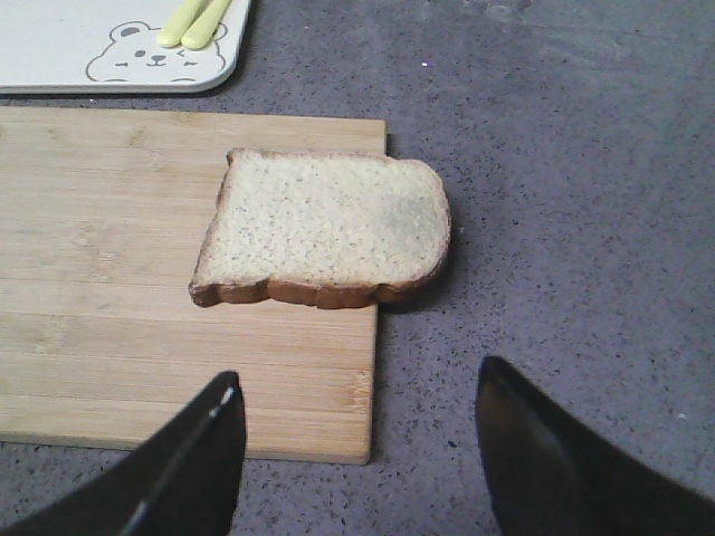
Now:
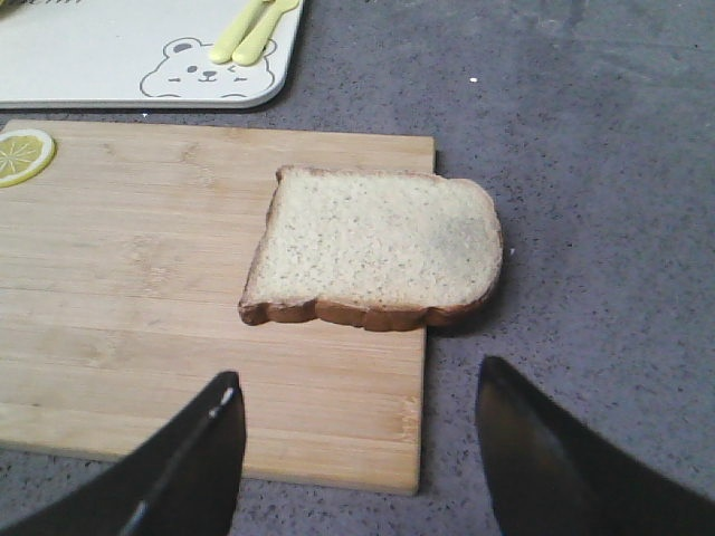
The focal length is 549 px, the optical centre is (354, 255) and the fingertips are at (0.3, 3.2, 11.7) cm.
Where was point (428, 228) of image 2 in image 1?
[379, 208]
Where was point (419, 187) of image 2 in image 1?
[370, 168]
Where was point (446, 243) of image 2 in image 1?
[396, 222]
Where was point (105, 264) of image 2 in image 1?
[51, 249]
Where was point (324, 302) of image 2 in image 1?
[276, 281]
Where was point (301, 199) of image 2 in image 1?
[252, 181]
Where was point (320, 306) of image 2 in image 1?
[272, 285]
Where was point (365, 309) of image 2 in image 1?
[317, 288]
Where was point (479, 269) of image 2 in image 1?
[428, 246]
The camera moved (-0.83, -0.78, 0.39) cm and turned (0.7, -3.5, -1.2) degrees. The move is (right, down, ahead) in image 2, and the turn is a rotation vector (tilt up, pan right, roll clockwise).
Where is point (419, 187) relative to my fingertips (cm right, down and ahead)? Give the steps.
Match in image 1: (370, 168)
Lens distortion: small
Without the rotation = (370, 168) rotated by (-0.7, 3.5, 1.2) degrees = (405, 175)
Shift in x = 405 - 419 = -14 px
Pixels from centre = 405 - 354 = 51 px
Depth = (focal length * move right - pixels from centre * move ahead) / shift = (549 * (-0.83) - 51 * 0.39) / (-14) = (-455.67 - 19.89) / (-14) = -475.56 / (-14) = 34.0 cm
Right of the camera = (x - centre x) * depth / focal length = (419 - 354) * 34.0 / 549 = 4.0 cm
Down from the camera = (y - centre y) * depth / focal length = (187 - 255) * 34.0 / 549 = -4.2 cm
Offset = (right, down, depth) - fingertips = (4.0, -4.2, 34.0) - (0.3, 3.2, 11.7) = (3.7, -7.4, 22.3) cm
If I closed now, would that point be between the fingertips? no
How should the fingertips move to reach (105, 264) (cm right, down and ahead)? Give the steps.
Match in image 1: (51, 249)
Lens distortion: small, but the point shifts too little to triangulate reliably
Estimated depth: about 33.4 cm
Right of the camera: about -15.0 cm
Down from the camera: about 0.5 cm
Offset = (right, down, depth) - fingertips = (-15.0, 0.5, 33.4) - (0.3, 3.2, 11.7) = (-15.3, -2.7, 21.7) cm
If I closed now, would that point be between the fingertips? no
